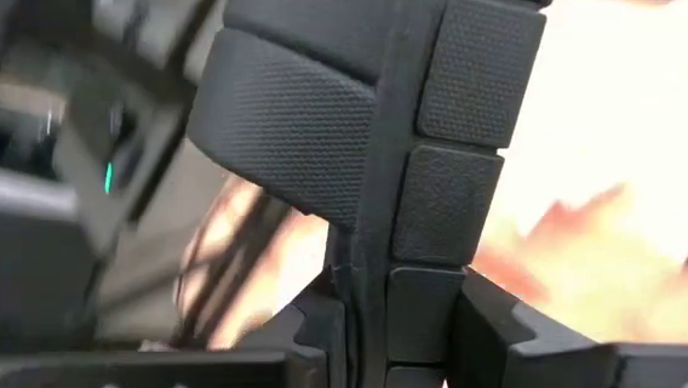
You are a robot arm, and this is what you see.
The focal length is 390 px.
1. Are the camera and the surface at (357, 223) separated by more than 10 cm?
[A] Yes
[B] No
B
2. Depth of the surface at (631, 124) minus depth of the surface at (221, 97)?
[A] 30.7 cm
[B] 46.5 cm
[C] 106.9 cm
[D] 70.5 cm
A
3. How much distance separates the camera from the surface at (194, 324)?
[A] 118.4 cm
[B] 39.5 cm
[C] 68.3 cm
[D] 205.1 cm
C
